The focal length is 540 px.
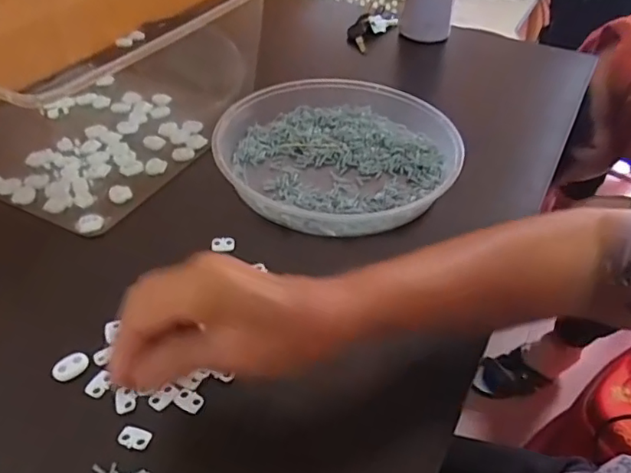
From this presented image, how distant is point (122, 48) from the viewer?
760 mm

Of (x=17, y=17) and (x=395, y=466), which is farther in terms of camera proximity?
(x=17, y=17)

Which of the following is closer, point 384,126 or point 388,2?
point 384,126

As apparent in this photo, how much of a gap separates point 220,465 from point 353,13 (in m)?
0.755

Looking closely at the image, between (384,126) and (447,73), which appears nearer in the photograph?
(384,126)

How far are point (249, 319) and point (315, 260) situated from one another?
20.4 cm

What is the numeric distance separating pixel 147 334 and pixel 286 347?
6.9cm

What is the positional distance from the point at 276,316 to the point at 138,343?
2.77 inches

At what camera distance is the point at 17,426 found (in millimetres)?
334

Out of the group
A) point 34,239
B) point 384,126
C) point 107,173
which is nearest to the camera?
point 34,239

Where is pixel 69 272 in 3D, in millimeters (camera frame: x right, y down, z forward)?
(-199, 29, 436)

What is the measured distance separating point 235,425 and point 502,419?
94.6cm

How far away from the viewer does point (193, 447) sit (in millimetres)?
371

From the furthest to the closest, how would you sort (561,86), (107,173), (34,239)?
(561,86) > (107,173) > (34,239)

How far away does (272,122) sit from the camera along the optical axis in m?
0.595

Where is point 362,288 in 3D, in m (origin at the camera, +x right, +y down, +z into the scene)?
(0.026, 0.029, 0.297)

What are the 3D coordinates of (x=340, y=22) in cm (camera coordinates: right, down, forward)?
(4.2, -36.0, 91.1)

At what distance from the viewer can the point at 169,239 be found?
1.509ft

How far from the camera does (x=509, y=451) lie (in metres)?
0.559

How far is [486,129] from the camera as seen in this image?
89.1 centimetres

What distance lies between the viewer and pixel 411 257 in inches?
13.07

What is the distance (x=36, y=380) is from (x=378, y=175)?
342 millimetres

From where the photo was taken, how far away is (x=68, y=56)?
704 millimetres
